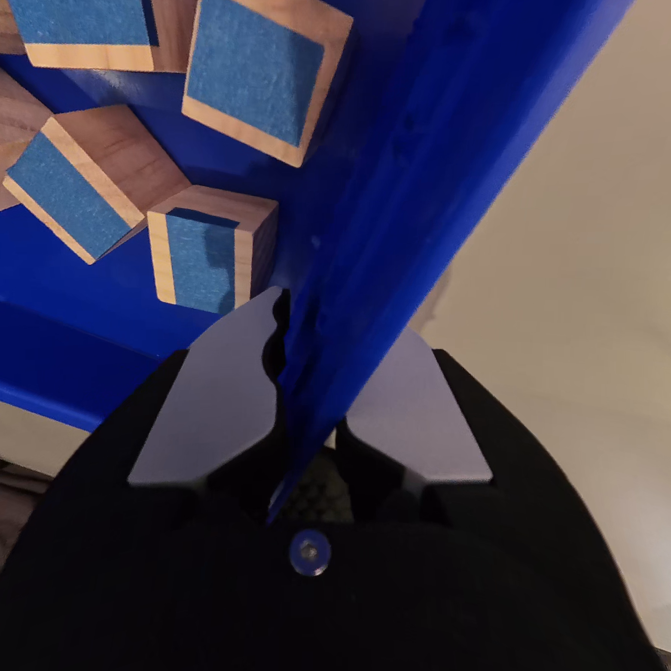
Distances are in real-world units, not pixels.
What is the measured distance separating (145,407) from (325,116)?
0.099 meters

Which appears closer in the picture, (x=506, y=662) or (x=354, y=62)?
(x=506, y=662)

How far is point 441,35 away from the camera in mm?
74

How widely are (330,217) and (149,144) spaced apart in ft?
0.251

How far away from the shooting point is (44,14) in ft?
0.268

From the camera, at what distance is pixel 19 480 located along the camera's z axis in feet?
1.187

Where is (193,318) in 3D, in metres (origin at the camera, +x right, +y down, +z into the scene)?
(-0.080, -0.011, 0.190)

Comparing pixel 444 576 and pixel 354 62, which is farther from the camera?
pixel 354 62

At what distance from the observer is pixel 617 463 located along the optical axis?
231mm

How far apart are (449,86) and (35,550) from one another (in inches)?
4.13

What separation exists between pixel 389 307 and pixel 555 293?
0.135 m

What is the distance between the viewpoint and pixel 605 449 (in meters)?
0.224

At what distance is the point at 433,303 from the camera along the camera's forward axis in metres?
0.172

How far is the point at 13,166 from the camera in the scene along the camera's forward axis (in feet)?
0.353

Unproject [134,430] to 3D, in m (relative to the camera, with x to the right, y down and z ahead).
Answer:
(-0.043, 0.020, 0.072)

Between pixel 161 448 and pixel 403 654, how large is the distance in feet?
0.170

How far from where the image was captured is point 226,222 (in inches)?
4.65

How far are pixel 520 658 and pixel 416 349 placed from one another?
0.063 meters

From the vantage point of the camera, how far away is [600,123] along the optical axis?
12.0 cm

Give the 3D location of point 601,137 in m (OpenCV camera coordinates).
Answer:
(0.093, -0.070, 0.122)
